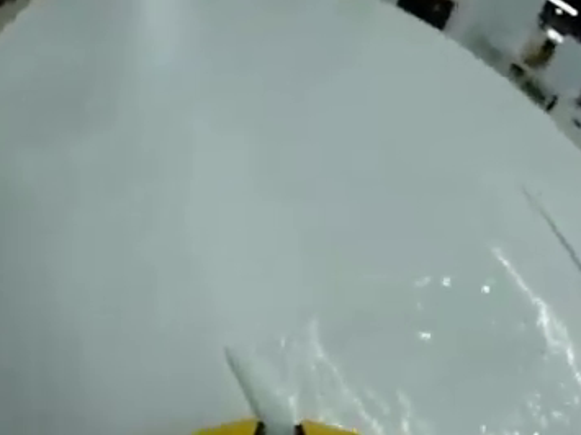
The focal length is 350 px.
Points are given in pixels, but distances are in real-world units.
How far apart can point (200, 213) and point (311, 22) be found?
0.50 meters

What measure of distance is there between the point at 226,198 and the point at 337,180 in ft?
0.26

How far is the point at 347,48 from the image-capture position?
0.47 meters

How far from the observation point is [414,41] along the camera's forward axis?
69.1cm

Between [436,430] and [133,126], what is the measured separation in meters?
0.26

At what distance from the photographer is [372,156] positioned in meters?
0.27

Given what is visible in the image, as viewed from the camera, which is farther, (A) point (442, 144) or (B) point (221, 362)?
(A) point (442, 144)

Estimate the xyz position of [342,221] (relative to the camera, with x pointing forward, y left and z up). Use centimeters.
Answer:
(20.6, -3.1, -0.2)

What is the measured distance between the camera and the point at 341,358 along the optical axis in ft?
0.48

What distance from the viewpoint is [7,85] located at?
0.23 meters

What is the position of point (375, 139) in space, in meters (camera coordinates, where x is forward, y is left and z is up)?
(0.287, -0.073, 0.067)

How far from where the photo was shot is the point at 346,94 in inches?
13.33

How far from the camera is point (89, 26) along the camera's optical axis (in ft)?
1.14

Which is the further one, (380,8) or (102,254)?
(380,8)

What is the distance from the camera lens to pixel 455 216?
0.24m

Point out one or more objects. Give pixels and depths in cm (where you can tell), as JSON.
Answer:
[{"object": "white tabletop", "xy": [159, 164], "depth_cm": 20.0}, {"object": "clear resealable bag", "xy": [470, 360]}]

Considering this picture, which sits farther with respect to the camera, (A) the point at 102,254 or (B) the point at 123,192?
(B) the point at 123,192

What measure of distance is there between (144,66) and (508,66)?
105.48 inches
